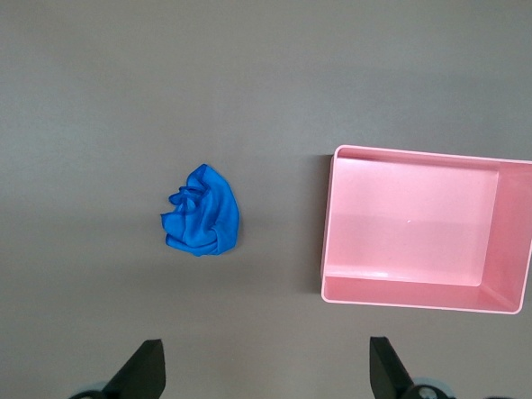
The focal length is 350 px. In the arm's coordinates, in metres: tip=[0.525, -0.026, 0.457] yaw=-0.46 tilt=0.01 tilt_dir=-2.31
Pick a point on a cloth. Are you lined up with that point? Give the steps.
Cloth: pixel (202, 224)
Going straight down, the gripper lands at: (282, 217)
Gap right in the picture ≈ -0.131 m
Gap up in the picture ≈ -0.005 m
Picture right, in the arm's axes = (cos(yaw), sin(yaw)) = (cos(-0.46), sin(-0.46)) = (0.896, -0.444)
Picture up, in the arm's axes = (-sin(yaw), cos(yaw)) = (0.444, 0.896)
Move = gap right × picture right + gap up × picture up = -0.131 × (0.896, -0.444) + (-0.005) × (0.444, 0.896) = (-0.120, 0.054) m
New position = tip + move = (0.525, -0.026) + (-0.120, 0.054) = (0.405, 0.028) m
Distance to move = √((-0.120)² + 0.054²) = 0.132 m
Lined up (within 0.02 m)? 0.132 ≥ 0.02, so no
